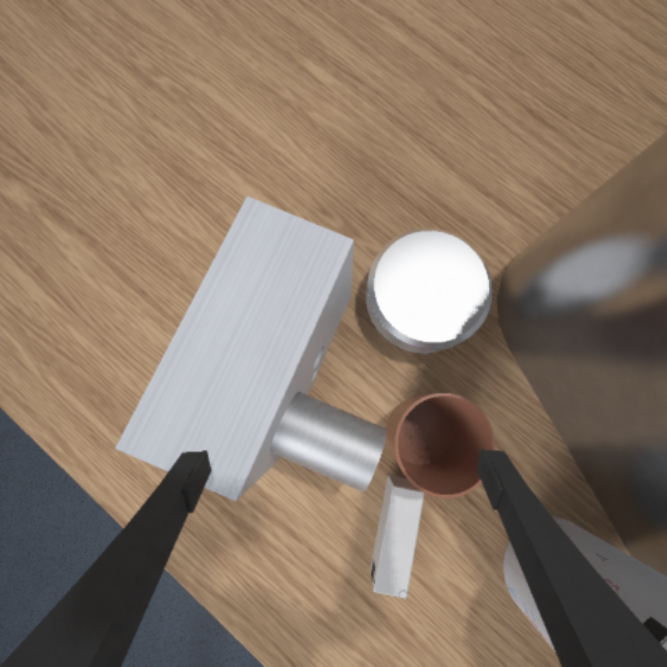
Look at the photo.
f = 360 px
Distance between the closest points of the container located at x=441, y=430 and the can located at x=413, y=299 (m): 0.030
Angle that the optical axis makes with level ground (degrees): 80
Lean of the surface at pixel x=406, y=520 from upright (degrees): 90
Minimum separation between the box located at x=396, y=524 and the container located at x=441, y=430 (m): 0.008
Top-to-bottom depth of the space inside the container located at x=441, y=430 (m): 0.066
